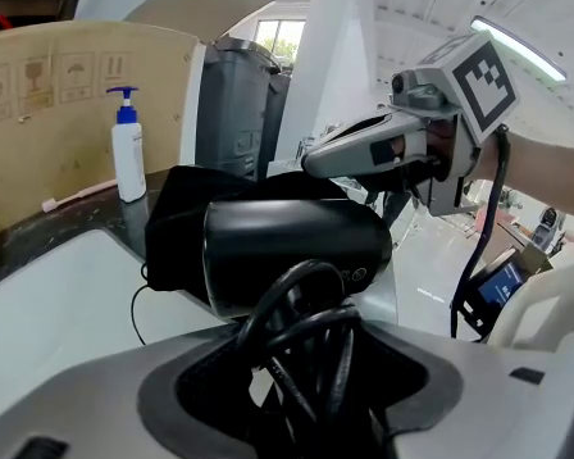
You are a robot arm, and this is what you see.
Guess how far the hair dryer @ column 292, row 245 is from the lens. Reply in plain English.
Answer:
The camera sees the hair dryer @ column 292, row 245 at a depth of 11.4 cm.
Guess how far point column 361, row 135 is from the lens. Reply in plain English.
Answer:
The camera sees point column 361, row 135 at a depth of 13.7 cm.
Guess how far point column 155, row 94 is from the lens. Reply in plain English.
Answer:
The camera sees point column 155, row 94 at a depth of 27.8 cm.
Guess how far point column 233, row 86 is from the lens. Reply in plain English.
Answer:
The camera sees point column 233, row 86 at a depth of 77.0 cm.
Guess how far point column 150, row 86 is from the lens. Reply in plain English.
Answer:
The camera sees point column 150, row 86 at a depth of 26.0 cm.
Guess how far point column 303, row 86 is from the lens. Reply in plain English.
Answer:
The camera sees point column 303, row 86 at a depth of 108.5 cm.
